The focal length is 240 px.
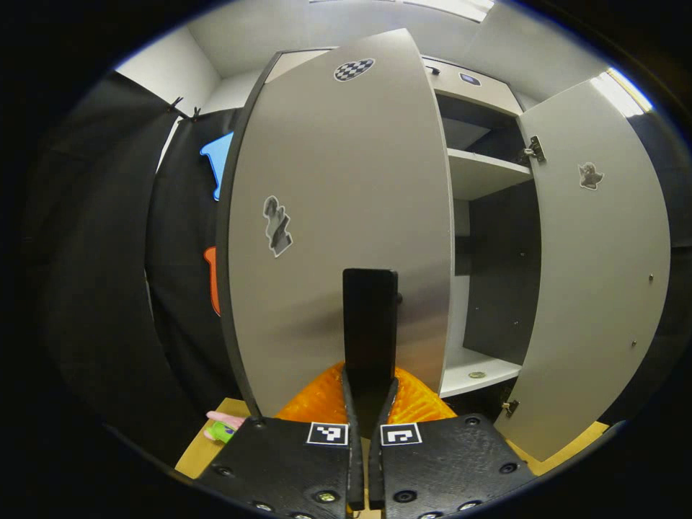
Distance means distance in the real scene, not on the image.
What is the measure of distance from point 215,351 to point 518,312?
87.3cm

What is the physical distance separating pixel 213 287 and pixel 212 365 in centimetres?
32.8

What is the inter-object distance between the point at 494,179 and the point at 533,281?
234 millimetres

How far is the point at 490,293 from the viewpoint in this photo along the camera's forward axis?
0.464m

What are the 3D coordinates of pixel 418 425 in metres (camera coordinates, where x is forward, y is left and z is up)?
(0.061, -0.025, -0.069)

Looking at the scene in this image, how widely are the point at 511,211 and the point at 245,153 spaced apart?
0.487 meters

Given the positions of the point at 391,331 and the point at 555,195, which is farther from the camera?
the point at 555,195

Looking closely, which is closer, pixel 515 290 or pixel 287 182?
pixel 287 182

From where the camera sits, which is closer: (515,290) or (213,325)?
(515,290)

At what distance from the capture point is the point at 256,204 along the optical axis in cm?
22.2

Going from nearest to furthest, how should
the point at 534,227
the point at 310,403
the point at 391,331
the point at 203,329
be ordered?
the point at 310,403 < the point at 391,331 < the point at 534,227 < the point at 203,329

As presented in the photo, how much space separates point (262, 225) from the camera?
220 mm

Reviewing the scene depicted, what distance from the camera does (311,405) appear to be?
90mm

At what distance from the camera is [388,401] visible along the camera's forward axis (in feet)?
0.293

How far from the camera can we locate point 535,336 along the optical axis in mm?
281

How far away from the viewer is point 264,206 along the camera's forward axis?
0.718 ft

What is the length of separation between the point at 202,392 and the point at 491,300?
104.9 cm

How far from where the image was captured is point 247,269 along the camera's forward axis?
22.8 cm

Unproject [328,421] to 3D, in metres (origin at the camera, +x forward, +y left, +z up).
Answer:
(0.078, 0.010, -0.080)

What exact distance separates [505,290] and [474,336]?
19.1 cm

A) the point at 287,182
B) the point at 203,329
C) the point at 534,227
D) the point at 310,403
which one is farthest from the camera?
the point at 203,329

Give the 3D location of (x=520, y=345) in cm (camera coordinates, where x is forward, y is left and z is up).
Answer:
(32.5, -33.7, -19.2)

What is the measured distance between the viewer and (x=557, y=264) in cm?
24.7
